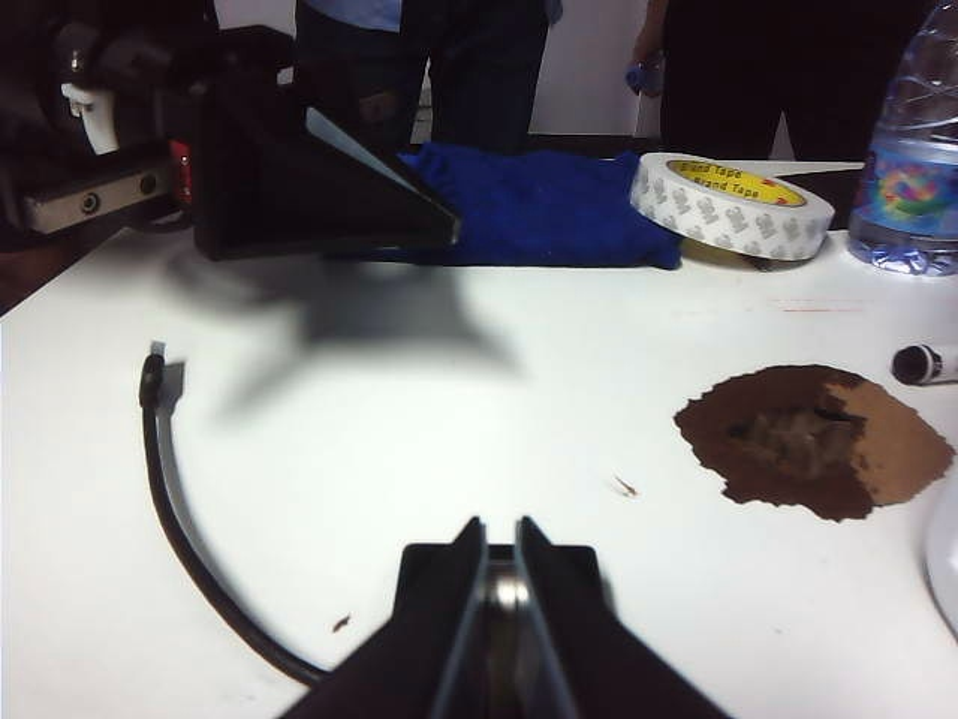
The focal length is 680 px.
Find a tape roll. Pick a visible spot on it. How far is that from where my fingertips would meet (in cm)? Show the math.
Where the fingertips would meet: at (424, 623), depth ~ 9.6 cm
Tape roll: at (729, 208), depth ~ 36.0 cm
Ahead = object depth - fingertip depth = 36.0 - 9.6 = 26.4 cm
Right of the fingertips ~ 13.7 cm
Down from the fingertips ~ -11.6 cm
Total distance = sqrt(ahead**2 + right**2 + down**2) = sqrt(26.4**2 + 13.7**2 + (-11.6)**2) = 31.9 cm
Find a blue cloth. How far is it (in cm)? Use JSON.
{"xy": [536, 208], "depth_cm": 40.4}
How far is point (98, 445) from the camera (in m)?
0.235
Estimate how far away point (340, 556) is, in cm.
19.6
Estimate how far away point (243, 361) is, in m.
0.281
